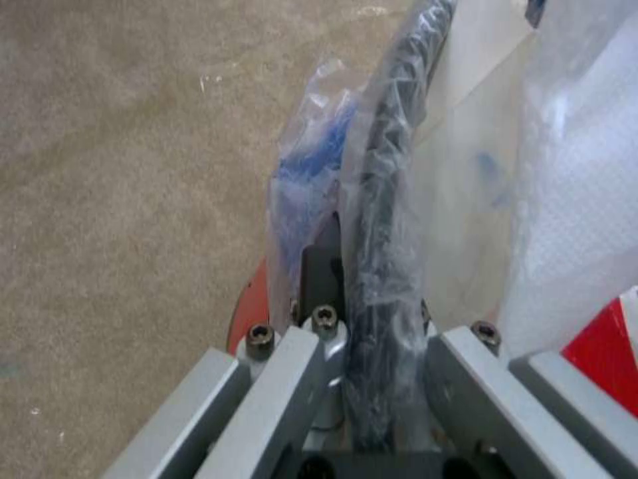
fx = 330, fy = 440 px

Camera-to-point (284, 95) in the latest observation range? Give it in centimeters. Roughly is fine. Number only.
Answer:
74
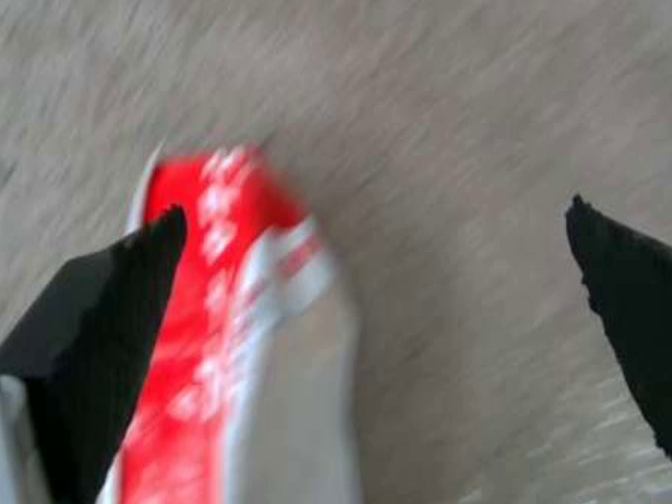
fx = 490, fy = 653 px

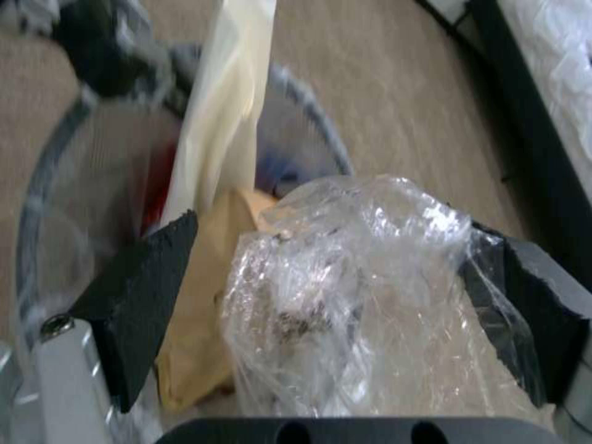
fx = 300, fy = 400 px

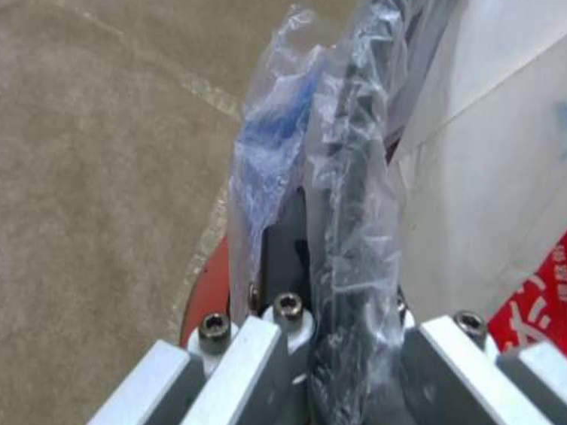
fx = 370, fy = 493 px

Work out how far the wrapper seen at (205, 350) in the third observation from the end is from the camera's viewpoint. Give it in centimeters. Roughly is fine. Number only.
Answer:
19
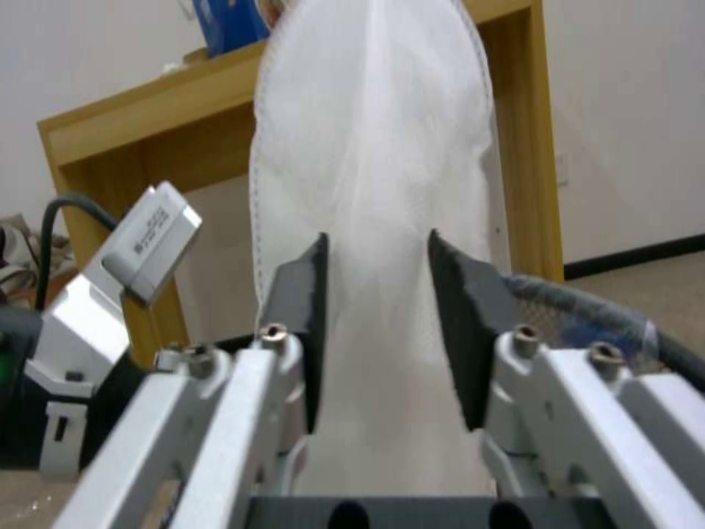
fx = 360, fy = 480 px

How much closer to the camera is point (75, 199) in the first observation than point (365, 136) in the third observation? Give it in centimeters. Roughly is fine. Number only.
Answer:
63
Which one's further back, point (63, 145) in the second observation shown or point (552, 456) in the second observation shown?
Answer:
point (63, 145) in the second observation shown
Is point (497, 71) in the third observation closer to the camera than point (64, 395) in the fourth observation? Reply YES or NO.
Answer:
NO
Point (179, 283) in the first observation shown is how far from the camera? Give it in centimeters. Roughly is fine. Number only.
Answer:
49
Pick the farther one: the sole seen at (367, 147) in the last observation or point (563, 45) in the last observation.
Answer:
point (563, 45) in the last observation
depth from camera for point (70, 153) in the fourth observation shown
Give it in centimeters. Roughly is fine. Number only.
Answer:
58
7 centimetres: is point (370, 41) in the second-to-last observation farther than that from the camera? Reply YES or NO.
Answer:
YES
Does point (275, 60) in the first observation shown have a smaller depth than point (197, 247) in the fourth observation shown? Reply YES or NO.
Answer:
NO
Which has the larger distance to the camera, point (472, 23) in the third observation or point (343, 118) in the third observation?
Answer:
point (472, 23) in the third observation
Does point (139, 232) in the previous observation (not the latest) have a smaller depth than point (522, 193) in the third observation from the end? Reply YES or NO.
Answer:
YES
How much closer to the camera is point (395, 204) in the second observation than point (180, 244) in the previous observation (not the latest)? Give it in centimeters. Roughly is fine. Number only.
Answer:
34
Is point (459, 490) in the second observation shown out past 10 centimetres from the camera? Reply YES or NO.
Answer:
YES
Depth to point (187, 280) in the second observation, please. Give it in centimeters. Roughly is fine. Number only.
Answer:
19
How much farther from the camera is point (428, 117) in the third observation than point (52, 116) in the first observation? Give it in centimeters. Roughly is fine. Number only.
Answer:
100
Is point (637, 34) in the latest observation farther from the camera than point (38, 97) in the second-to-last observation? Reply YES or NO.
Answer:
YES
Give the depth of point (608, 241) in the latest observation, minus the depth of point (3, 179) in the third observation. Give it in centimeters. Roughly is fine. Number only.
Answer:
88
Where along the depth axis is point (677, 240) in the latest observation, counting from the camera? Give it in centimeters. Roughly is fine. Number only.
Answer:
129
